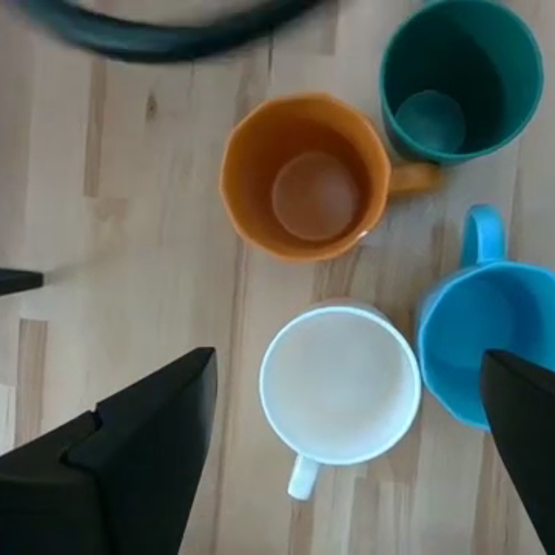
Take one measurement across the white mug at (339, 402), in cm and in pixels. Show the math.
True size ~ 8.5 cm
Endpoints: (291, 321), (372, 458)
Apparent size = sqrt((372 - 291)**2 + (458 - 321)**2) = 159 px
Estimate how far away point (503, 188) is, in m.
0.340
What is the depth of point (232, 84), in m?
0.352
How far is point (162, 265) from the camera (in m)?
0.364
